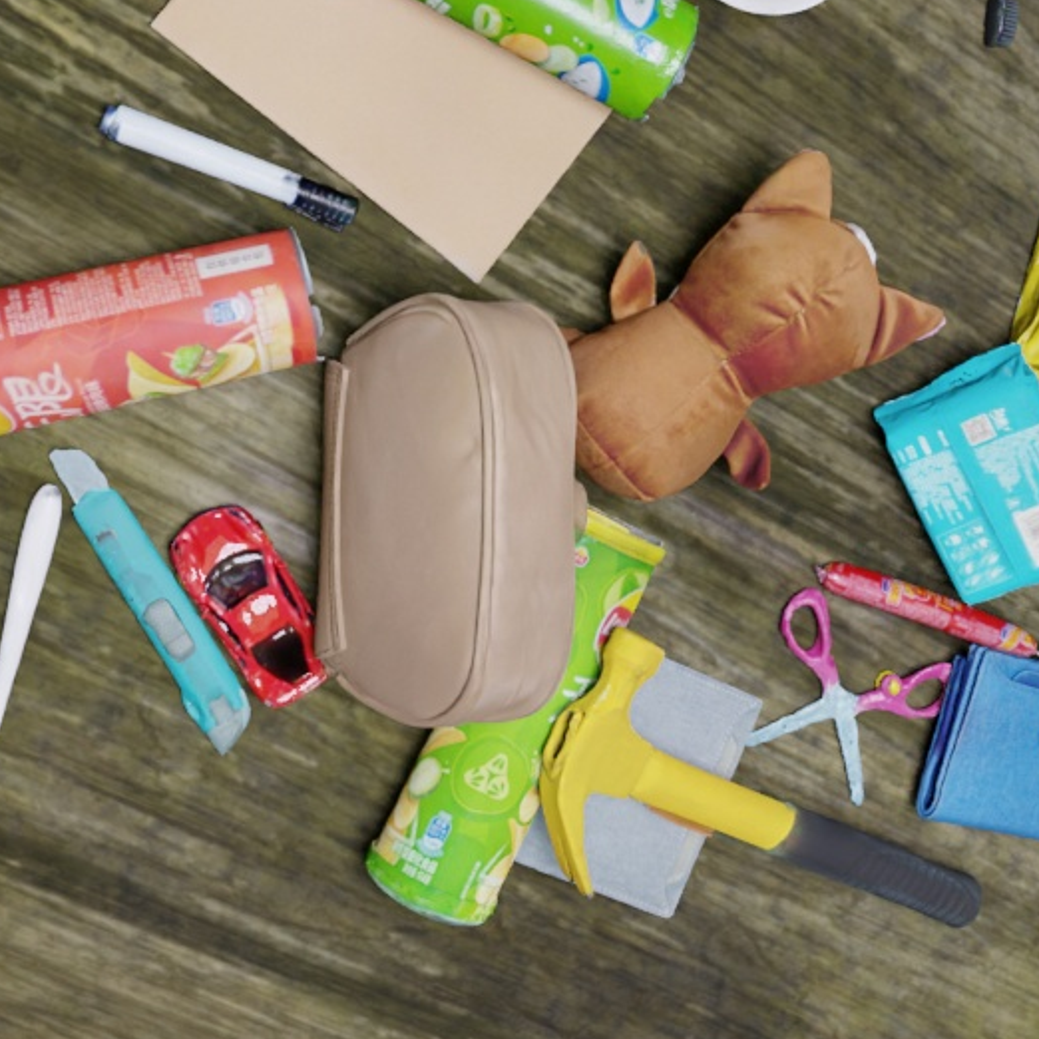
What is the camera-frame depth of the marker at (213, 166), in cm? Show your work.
Edge pixels: (100, 115), (354, 218)
True size across the line of sight: about 13.7 cm
Size in the image = sqrt((354 - 100)^2 + (218 - 115)^2) = 274 px
Focal length: about 1830 px
Distance = focal length * true size / size in the image = 1830 * 13.7 / 274 = 91.5 cm
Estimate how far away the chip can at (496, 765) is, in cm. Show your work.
Edge pixels: (613, 519), (414, 911)
True size across the line of sight: about 22.7 cm
Size in the image = sqrt((613 - 414)^2 + (911 - 519)^2) = 440 px
Distance = focal length * true size / size in the image = 1830 * 22.7 / 440 = 94.4 cm
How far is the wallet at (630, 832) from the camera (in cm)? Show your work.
Edge pixels: (698, 670), (600, 894)
True size across the line of sight: about 13.2 cm
Size in the image = sqrt((698 - 600)^2 + (894 - 670)^2) = 244 px
Distance = focal length * true size / size in the image = 1830 * 13.2 / 244 = 99.0 cm
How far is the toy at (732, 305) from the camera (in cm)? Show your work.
Edge pixels: (576, 464), (869, 241)
True size across the line of sight: about 19.2 cm
Size in the image = sqrt((869 - 576)^2 + (464 - 241)^2) = 368 px
Distance = focal length * true size / size in the image = 1830 * 19.2 / 368 = 95.5 cm
